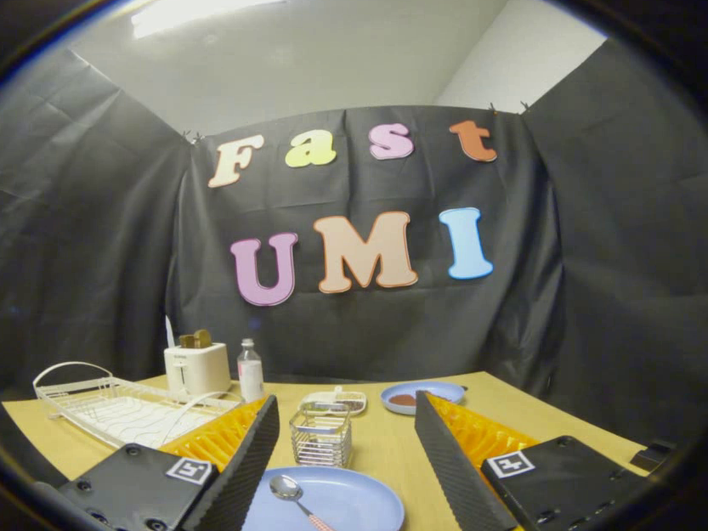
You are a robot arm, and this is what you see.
The camera sees point x=180, y=217 at a depth of 44 inches.
The image puts point x=325, y=91 at a depth of 72 inches.
The depth of point x=273, y=193 is 45 inches.
Seen from the camera, point x=449, y=122 lies at a depth of 45 inches.
The distance from the camera to point x=314, y=432 comes out to 13 inches.
